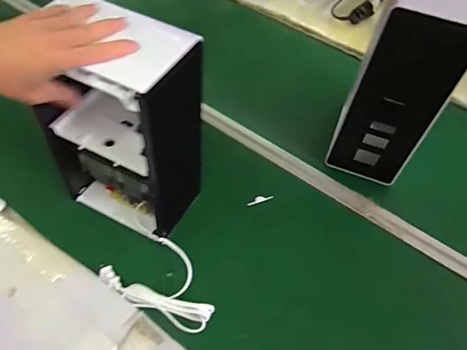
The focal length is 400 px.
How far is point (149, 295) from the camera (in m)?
0.637
